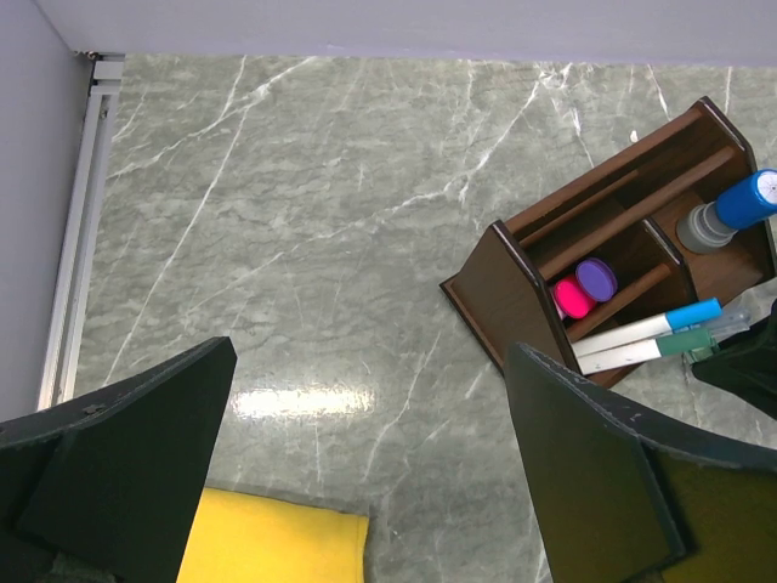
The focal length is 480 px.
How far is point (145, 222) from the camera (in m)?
0.410
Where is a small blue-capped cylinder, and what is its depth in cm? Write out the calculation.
Location: (748, 203)
Endpoints: (740, 182), (760, 218)
Span in the image = √((760 - 740)² + (218 - 182)²) = 41 px
Real span ≈ 2.5 cm
Distance from the camera = focal length × real span / span in the image = 480 × 2.5 / 41 = 29.3 cm
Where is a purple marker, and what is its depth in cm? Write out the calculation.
Location: (595, 276)
Endpoints: (580, 263), (613, 295)
Span in the image = √((613 - 580)² + (295 - 263)²) = 46 px
Real span ≈ 2.6 cm
Distance from the camera = focal length × real span / span in the image = 480 × 2.6 / 46 = 27.1 cm
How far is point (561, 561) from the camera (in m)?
0.101
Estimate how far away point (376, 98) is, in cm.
46.2
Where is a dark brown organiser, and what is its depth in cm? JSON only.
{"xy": [653, 266], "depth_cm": 32.3}
